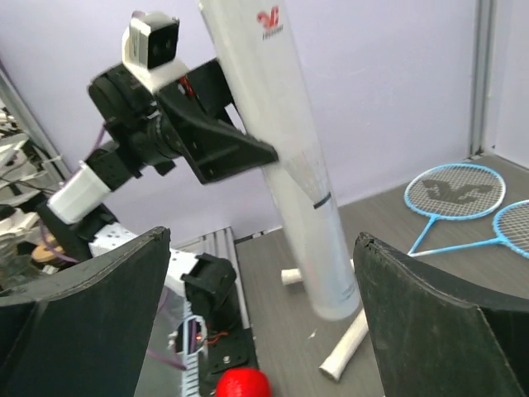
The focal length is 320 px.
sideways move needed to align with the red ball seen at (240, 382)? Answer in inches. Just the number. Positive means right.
-1.2
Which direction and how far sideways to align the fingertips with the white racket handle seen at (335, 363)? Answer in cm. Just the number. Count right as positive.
10.4
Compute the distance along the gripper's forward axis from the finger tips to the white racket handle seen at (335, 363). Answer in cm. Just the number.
3.4
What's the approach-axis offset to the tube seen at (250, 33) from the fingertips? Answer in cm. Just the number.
16.5
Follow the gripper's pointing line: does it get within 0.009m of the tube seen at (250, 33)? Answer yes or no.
no
